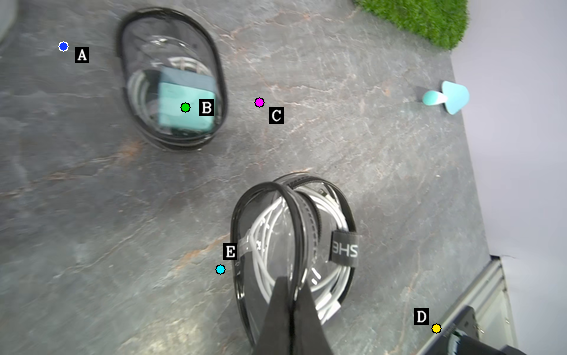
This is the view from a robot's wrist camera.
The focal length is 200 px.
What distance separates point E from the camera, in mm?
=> 192 millimetres
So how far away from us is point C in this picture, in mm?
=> 232 millimetres
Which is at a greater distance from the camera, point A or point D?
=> point D
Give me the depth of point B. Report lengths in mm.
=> 161 millimetres
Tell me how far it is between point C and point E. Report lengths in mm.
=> 172 millimetres
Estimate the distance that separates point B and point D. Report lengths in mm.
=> 504 millimetres
